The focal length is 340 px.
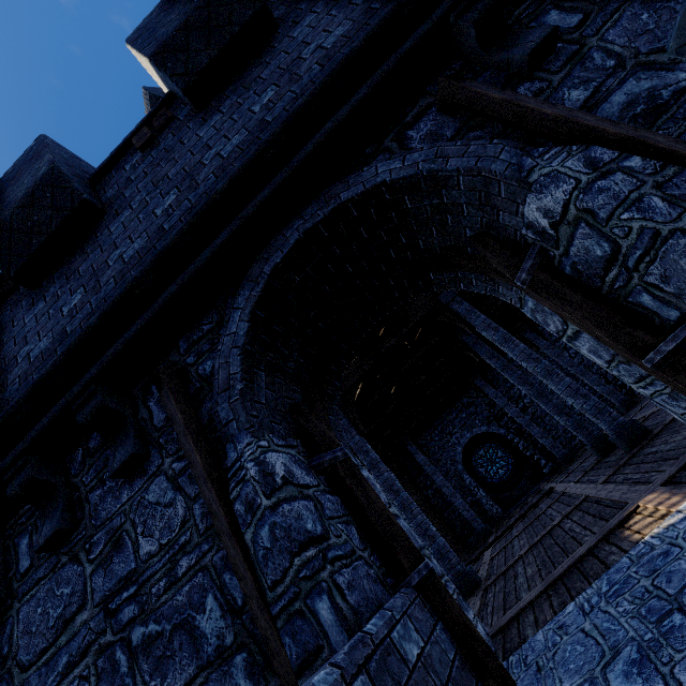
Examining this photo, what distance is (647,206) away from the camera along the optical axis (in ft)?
6.56

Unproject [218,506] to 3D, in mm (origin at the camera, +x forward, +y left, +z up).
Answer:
(2467, 898, -1176)

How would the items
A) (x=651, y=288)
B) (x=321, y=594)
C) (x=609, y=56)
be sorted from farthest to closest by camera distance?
(x=609, y=56) → (x=651, y=288) → (x=321, y=594)

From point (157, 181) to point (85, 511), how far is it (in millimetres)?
3538

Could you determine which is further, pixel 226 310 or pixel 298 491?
pixel 226 310

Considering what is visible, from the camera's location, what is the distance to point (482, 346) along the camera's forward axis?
1123 centimetres

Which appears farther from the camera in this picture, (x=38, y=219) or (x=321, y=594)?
(x=38, y=219)

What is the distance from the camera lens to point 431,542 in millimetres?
7789

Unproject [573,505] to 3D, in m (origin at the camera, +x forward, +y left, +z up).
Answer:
(6.66, -4.49, -3.15)

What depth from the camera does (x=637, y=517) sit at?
3785 mm

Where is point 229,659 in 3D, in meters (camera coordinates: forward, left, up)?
(2.26, 0.74, -2.08)

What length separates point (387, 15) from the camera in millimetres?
3139

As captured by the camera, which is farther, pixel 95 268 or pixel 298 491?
pixel 95 268

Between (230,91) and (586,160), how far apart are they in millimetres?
3777

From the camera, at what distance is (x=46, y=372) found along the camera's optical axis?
11.1 feet

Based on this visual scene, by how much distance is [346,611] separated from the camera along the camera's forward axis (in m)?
1.97

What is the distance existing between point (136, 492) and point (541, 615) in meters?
4.20

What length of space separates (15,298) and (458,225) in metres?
5.48

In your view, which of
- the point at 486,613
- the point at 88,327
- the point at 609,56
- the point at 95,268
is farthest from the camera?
the point at 486,613

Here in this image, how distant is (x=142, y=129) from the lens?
4441mm

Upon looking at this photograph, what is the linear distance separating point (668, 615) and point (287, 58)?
5.56m

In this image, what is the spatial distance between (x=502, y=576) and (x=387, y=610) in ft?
19.4

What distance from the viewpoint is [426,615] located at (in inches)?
93.9
